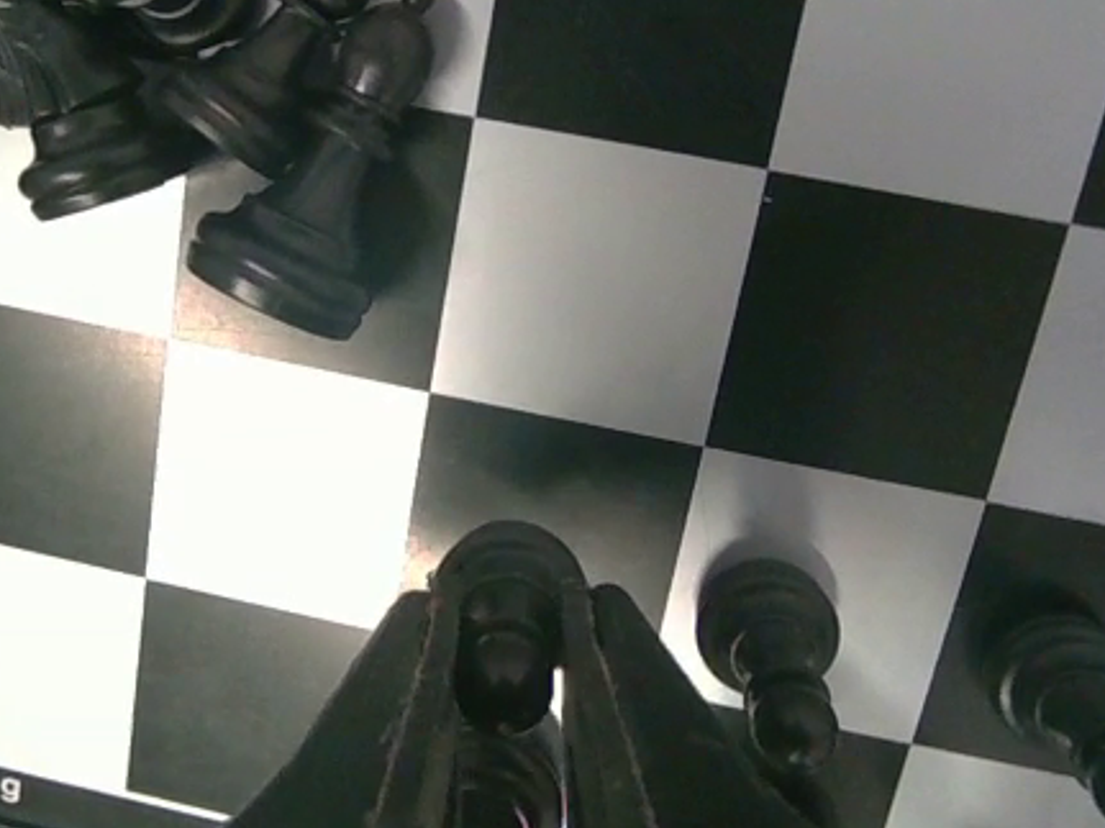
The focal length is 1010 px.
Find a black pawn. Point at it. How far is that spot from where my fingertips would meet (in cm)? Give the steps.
Where the fingertips would meet: at (511, 636), depth ≈ 9.6 cm
Black pawn: at (767, 629), depth ≈ 10.6 cm
Ahead = object depth − fingertip depth = 10.6 − 9.6 = 1.0 cm
Right of the fingertips ≈ 2.8 cm
Down from the fingertips ≈ 0.3 cm
Straight-line distance = √(ahead² + right² + down²) = √(1.0² + 2.8² + 0.3²) = 3.0 cm
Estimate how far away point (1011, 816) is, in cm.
11.8
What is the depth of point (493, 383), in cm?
11.4
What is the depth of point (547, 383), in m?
0.113
